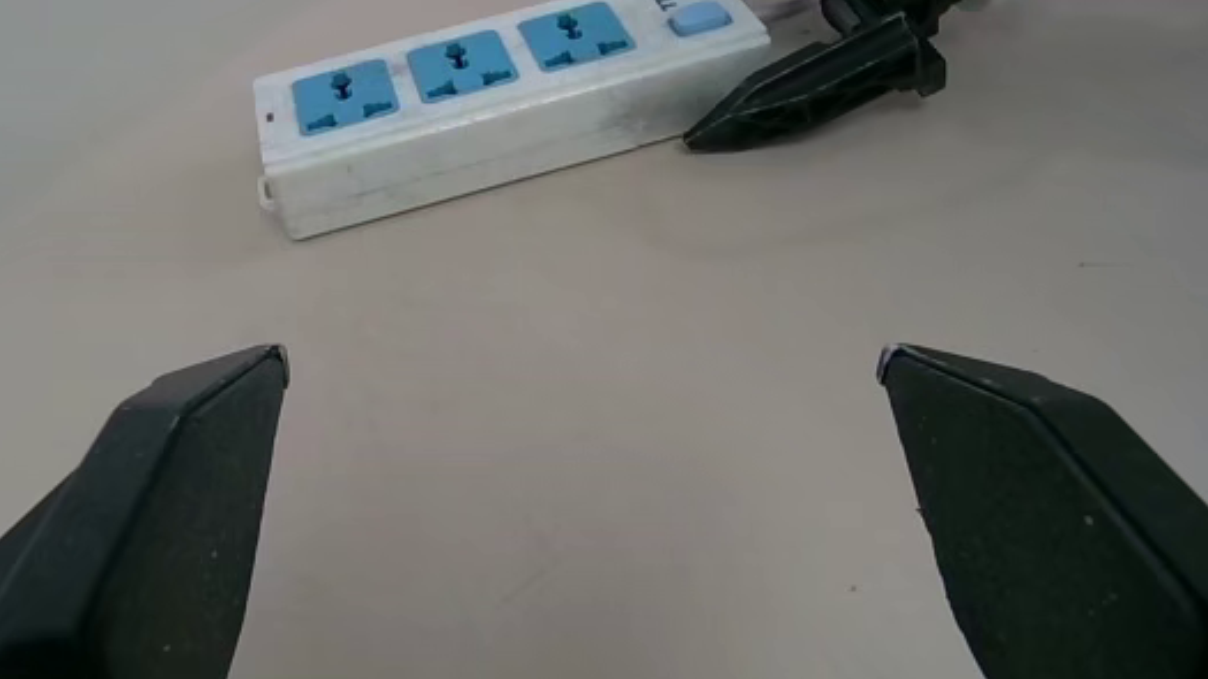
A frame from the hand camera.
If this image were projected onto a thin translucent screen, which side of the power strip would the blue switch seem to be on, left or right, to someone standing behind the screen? left
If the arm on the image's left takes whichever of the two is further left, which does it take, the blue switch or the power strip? the power strip
